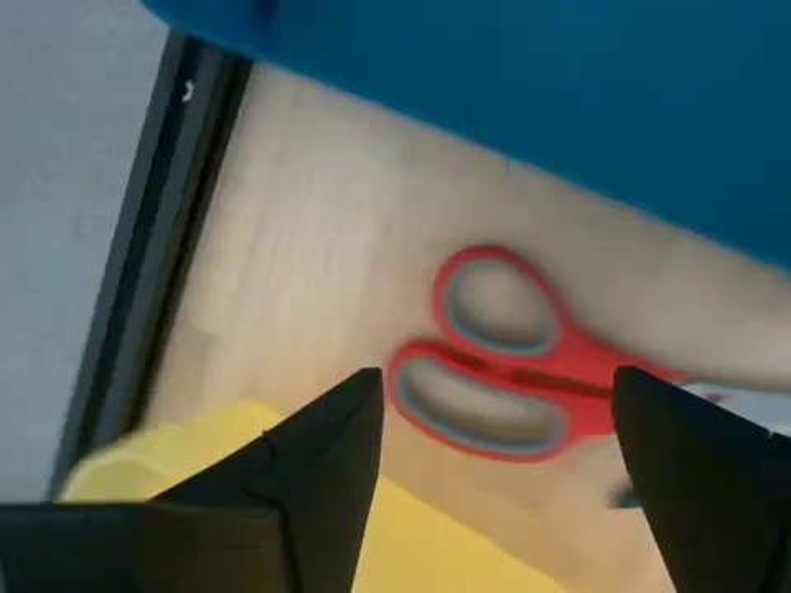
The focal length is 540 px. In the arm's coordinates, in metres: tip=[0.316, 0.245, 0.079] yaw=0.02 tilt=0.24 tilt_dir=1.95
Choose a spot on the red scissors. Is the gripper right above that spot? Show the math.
Red scissors: pixel (508, 356)
Spot straight below the gripper: (501, 326)
Error right in the picture ≈ 0.002 m
Error up in the picture ≈ -0.010 m
Picture right, in the arm's axes = (cos(yaw), sin(yaw)) = (cos(0.02), sin(0.02)) = (1.000, 0.020)
Picture up, in the arm's axes = (-sin(yaw), cos(yaw)) = (-0.020, 1.000)
Move = error right · picture right + error up · picture up = 0.002 · (1.000, 0.020) + (-0.010) · (-0.020, 1.000) = (0.002, -0.010) m
Target = tip + move = (0.316, 0.245) + (0.002, -0.010) = (0.318, 0.235) m
Length of the move = √(0.002² + (-0.010)²) = 0.010 m
Lined up (within 0.02 m)? 0.010 < 0.02, so yes
